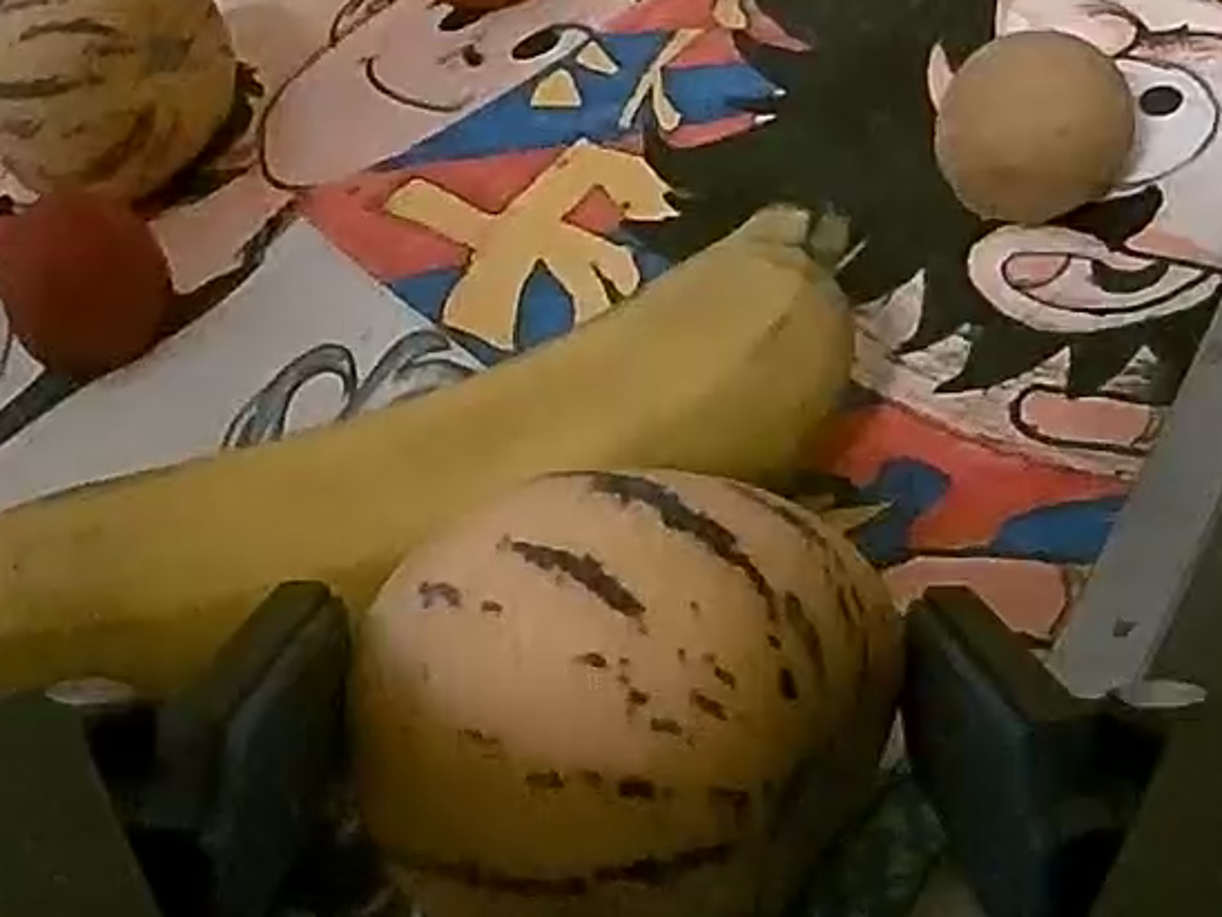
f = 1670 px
the small tan ball at 1033,130 est. width: 28 mm
shallower of the striped tan melon at 105,61 and the small tan ball at 1033,130: The small tan ball
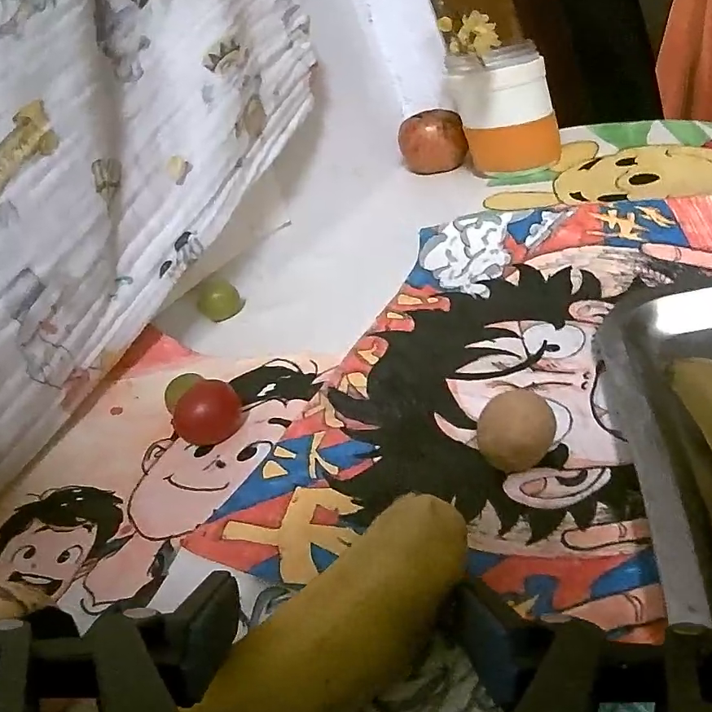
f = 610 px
the red tomato at 209,411 est. width: 32 mm
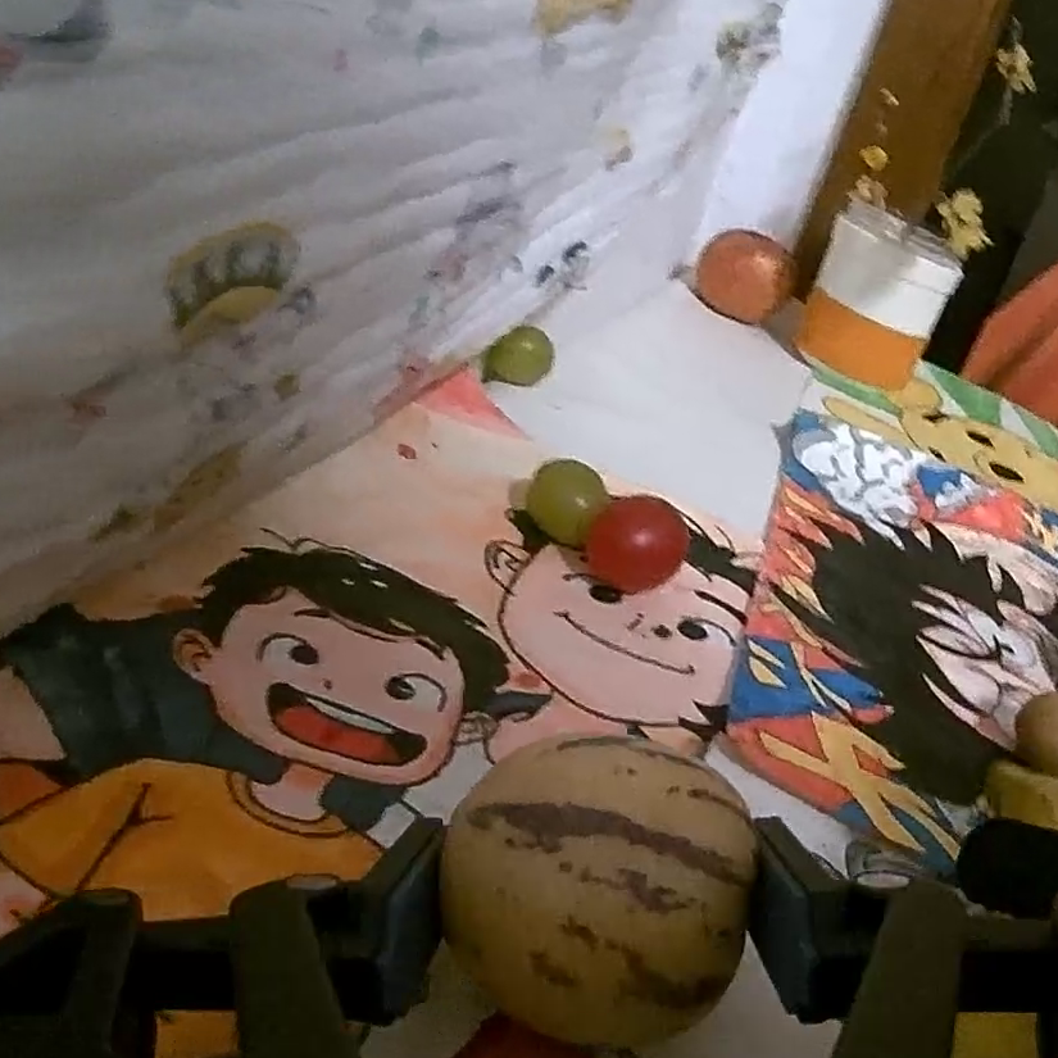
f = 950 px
the red cherry tomato est. width: 29 mm
